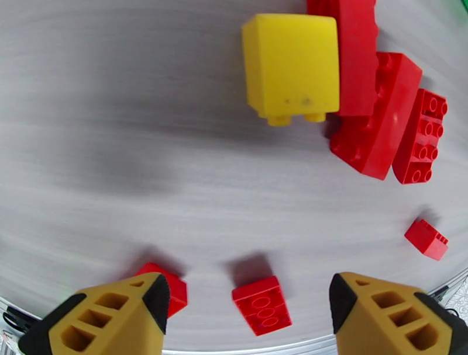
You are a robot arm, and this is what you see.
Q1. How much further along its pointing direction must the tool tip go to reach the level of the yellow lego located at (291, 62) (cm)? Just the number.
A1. 3

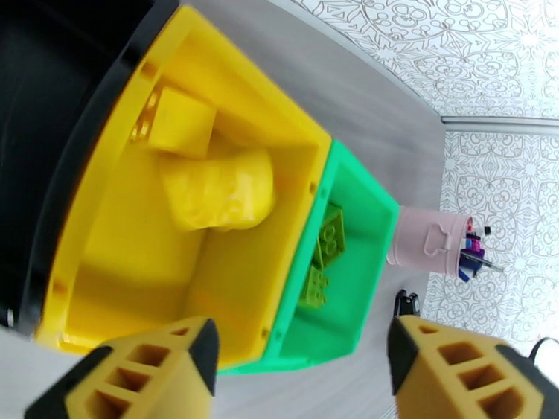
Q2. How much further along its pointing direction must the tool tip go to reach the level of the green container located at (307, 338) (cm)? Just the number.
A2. 11

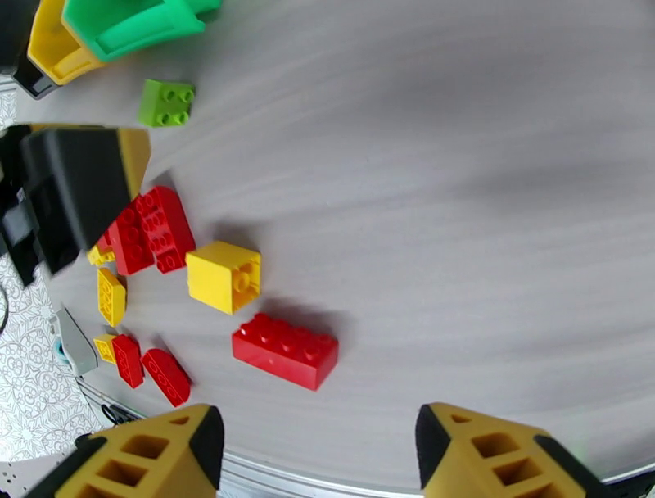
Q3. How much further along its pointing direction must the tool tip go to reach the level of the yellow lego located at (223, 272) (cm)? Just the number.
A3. 11

